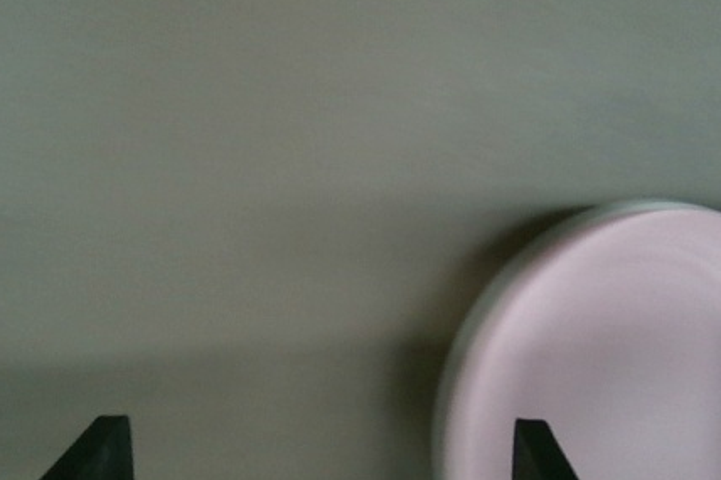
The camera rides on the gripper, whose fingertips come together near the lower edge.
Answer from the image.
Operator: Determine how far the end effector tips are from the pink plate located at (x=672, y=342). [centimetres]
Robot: 21.4
